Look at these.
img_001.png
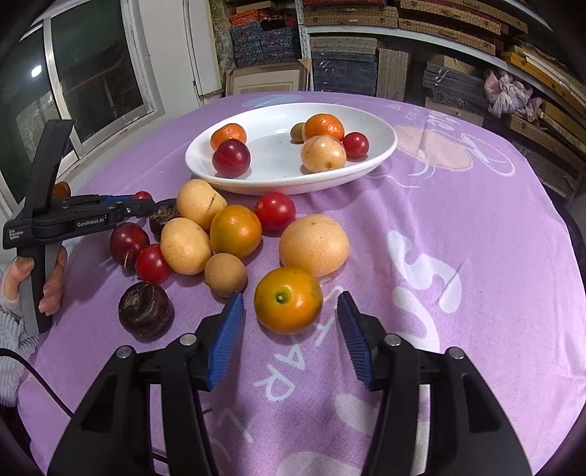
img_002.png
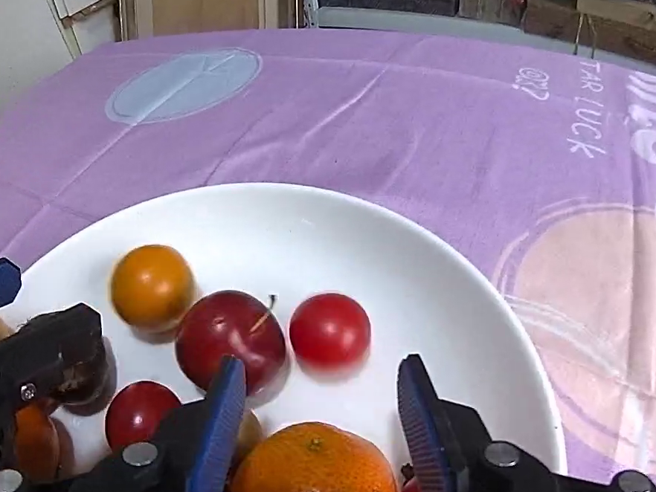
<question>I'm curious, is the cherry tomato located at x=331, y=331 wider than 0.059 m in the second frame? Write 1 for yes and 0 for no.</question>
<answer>0</answer>
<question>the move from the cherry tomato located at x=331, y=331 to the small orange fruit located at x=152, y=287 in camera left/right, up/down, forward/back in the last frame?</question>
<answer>0.08 m to the left, 0.01 m up and 0.02 m forward</answer>
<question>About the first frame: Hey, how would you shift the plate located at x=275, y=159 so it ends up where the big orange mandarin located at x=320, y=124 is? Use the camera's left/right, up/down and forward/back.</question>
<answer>0.05 m to the right, 0.03 m up and 0.04 m back</answer>
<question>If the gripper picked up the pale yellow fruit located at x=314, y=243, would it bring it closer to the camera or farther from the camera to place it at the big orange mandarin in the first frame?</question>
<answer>Farther</answer>
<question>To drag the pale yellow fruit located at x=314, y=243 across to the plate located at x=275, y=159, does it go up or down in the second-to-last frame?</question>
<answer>Up</answer>
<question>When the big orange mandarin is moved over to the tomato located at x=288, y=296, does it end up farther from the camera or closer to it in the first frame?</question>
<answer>Closer</answer>
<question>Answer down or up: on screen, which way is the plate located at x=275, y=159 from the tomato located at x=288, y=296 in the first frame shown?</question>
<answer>Up</answer>
